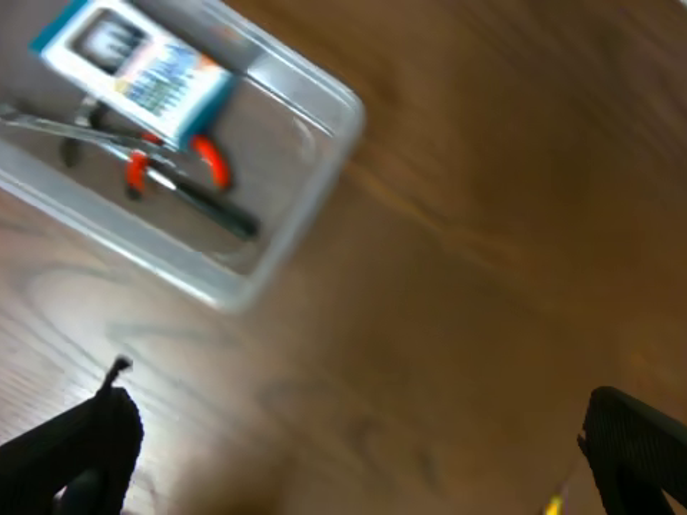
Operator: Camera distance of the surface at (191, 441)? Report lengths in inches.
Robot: Looks like 17.1 inches.
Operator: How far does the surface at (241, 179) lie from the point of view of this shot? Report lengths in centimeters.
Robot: 42.9 centimeters.
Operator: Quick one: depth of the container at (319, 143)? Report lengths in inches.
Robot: About 17.2 inches.
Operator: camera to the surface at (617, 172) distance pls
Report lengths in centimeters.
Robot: Somewhere near 47.4 centimeters.
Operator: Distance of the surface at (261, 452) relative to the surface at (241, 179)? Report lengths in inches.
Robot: Just about 10.1 inches.
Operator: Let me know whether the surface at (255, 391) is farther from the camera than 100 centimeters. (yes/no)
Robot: No.
